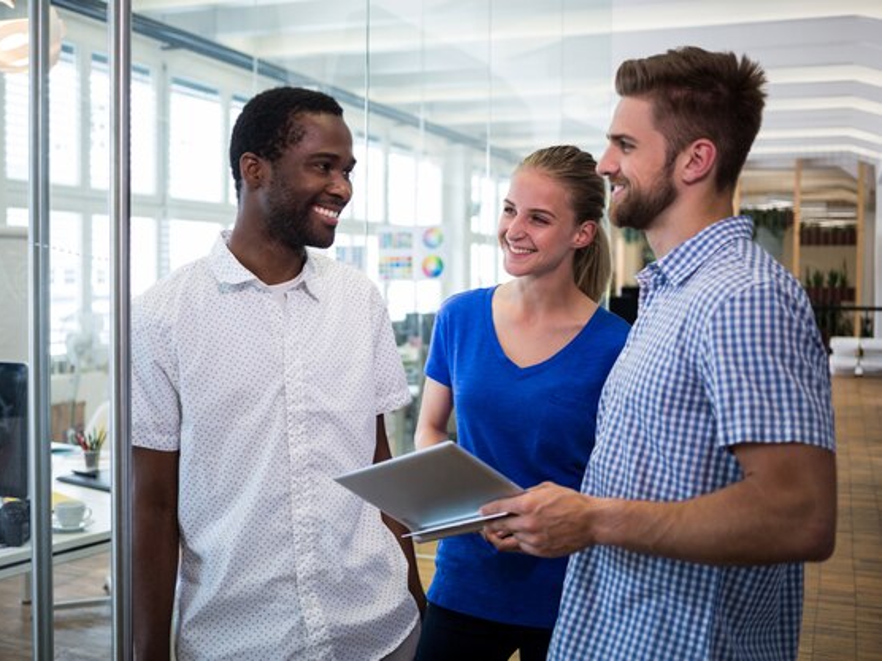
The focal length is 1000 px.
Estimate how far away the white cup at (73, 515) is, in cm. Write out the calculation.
Opposite edges: (53, 513), (89, 513)
True size ≈ 7.6 cm
Size in pixels = 89 - 53 = 36 px
Distance from the camera = focal length · true size / size in pixels = 1000 · 7.6 / 36 = 211.1 cm
